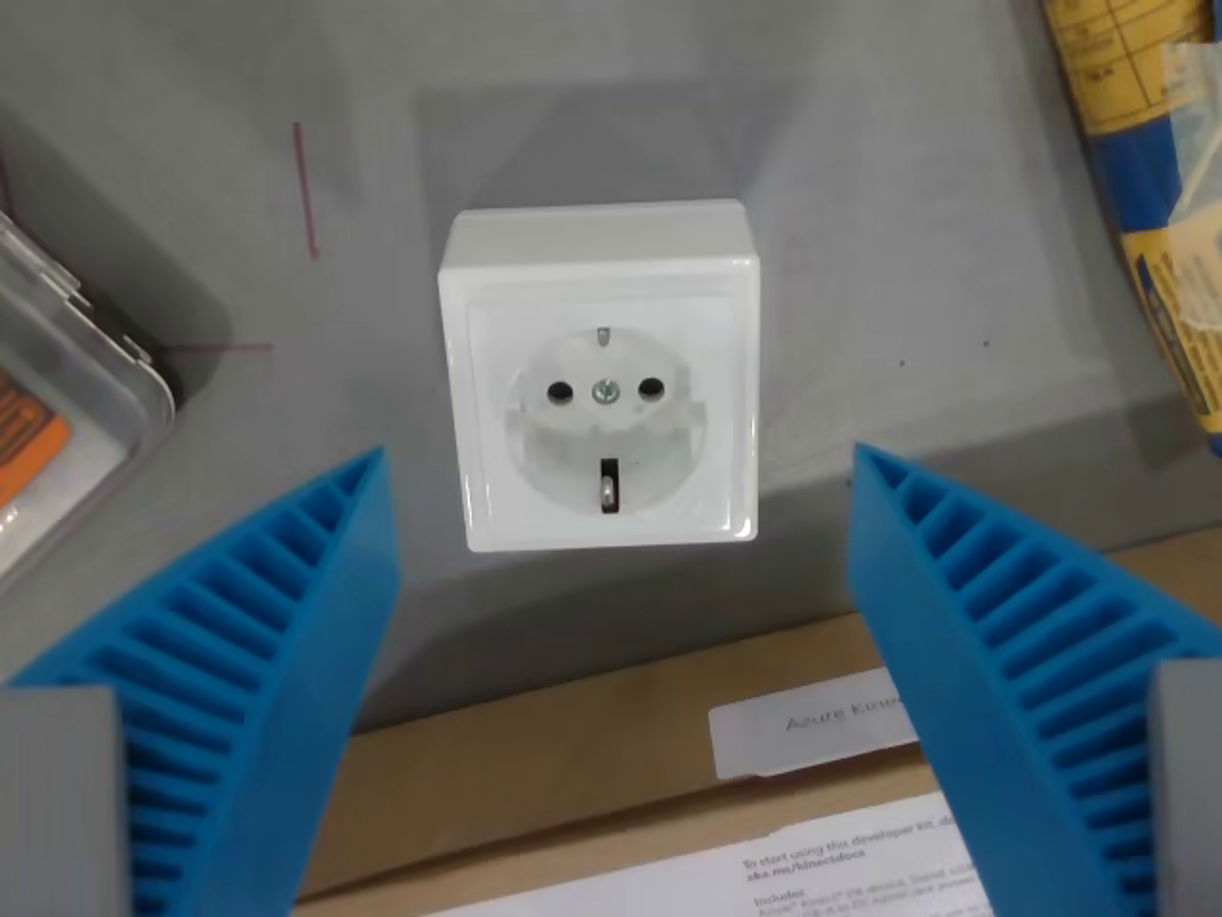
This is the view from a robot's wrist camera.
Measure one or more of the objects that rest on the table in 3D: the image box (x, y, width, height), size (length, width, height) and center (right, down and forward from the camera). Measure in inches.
white power socket: [439, 201, 321, 351]; [2.3, 2.3, 2.0]; [-0.1, -0.8, 9.6] in

